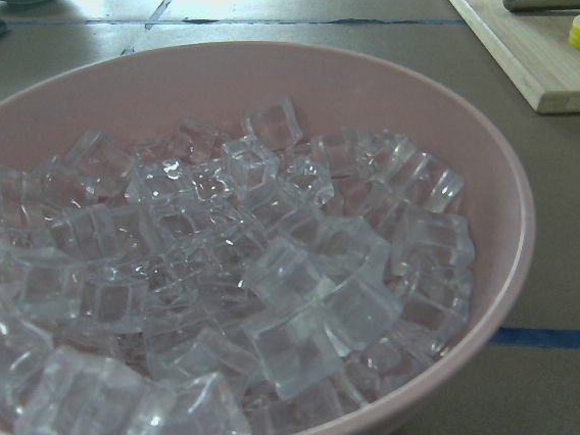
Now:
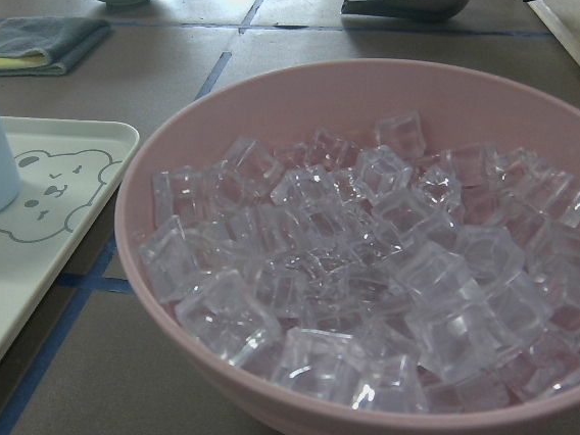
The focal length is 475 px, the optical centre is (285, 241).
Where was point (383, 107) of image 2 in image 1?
[252, 94]
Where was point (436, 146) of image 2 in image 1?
[311, 134]
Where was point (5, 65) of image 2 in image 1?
out of view
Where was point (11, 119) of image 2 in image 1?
out of view
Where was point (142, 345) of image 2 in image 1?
out of view
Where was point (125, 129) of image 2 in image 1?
hidden
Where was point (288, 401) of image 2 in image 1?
out of view
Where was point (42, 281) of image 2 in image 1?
out of view
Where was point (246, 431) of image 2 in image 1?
out of view
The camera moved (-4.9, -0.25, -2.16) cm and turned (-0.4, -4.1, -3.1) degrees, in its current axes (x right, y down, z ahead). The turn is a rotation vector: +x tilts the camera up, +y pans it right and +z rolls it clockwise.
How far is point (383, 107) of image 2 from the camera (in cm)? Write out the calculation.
Same point in image 1: (252, 94)
Lens distortion: small
With the camera's turn undone = (252, 94) rotated by (0.4, 4.1, 3.1) degrees = (294, 90)
Shift in x = 294 - 383 = -89 px
Pixels from centre = 294 - 285 = 9 px
Depth = (focal length * move right - pixels from centre * move ahead) / shift = (475 * (-4.9) - 9 * (-2.16)) / (-89) = (-2327.5 - (-19.44)) / (-89) = -2308.06 / (-89) = 25.9 cm
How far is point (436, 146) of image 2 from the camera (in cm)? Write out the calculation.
Same point in image 1: (311, 134)
Lens distortion: small
With the camera's turn undone = (311, 134) rotated by (0.4, 4.1, 3.1) degrees = (351, 132)
Shift in x = 351 - 436 = -85 px
Pixels from centre = 351 - 285 = 66 px
Depth = (focal length * move right - pixels from centre * move ahead) / shift = (475 * (-4.9) - 66 * (-2.16)) / (-85) = (-2327.5 - (-142.56)) / (-85) = -2184.94 / (-85) = 25.7 cm
